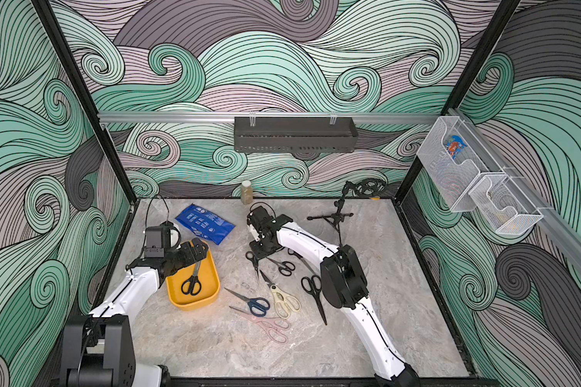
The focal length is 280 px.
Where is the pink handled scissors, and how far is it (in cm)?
(275, 327), 87.1 cm
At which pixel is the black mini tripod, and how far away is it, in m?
(336, 217), 1.076 m
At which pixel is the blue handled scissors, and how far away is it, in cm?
(258, 306), 91.1 cm
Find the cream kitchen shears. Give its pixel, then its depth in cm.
(284, 302), 92.0 cm
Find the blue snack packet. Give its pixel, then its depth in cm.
(205, 224), 110.6 cm
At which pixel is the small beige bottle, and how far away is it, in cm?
(247, 191), 115.9 cm
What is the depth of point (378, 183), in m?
0.892
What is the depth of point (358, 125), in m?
1.017
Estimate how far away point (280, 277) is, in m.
0.988
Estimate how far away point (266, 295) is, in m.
0.945
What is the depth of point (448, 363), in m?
0.807
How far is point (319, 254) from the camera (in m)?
0.663
